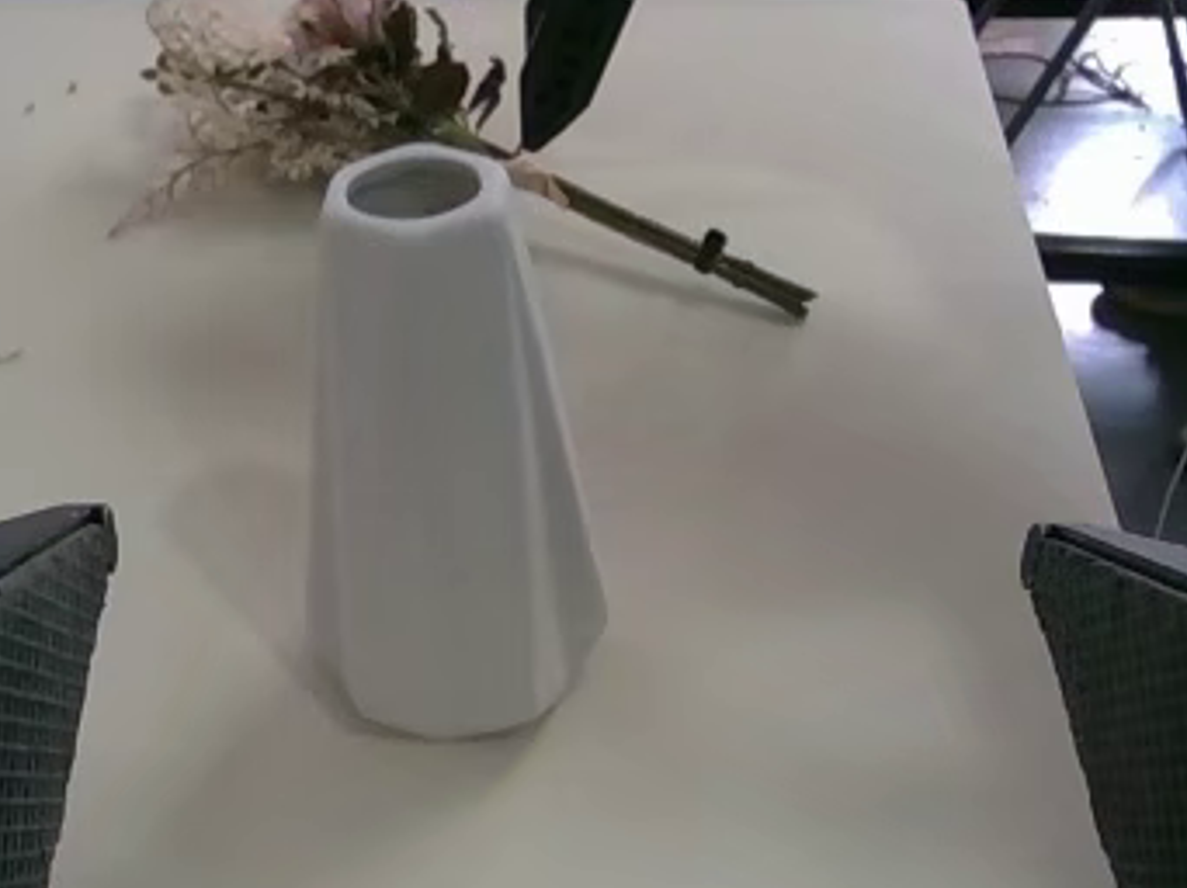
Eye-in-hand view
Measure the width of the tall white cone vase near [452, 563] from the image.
6.0 centimetres.
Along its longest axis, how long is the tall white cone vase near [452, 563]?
13.9 centimetres.
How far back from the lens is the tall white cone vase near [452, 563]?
31.5 centimetres.
